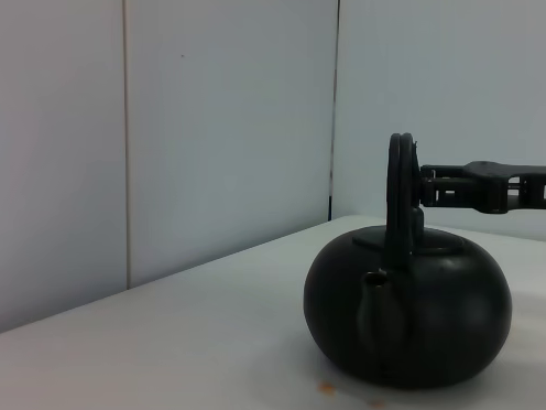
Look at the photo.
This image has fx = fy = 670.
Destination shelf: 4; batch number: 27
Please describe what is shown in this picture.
A round black teapot stands on a white surface in front of pale panels, with a black gripper at its upright handle.
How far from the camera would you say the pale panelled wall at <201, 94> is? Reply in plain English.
Roughly 67.1 centimetres.
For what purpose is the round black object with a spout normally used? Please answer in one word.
Pouring
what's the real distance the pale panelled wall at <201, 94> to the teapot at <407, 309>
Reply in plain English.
I get 36.4 centimetres.
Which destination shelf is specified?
Shelf 4
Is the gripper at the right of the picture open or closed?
The gripper appears to be closed.
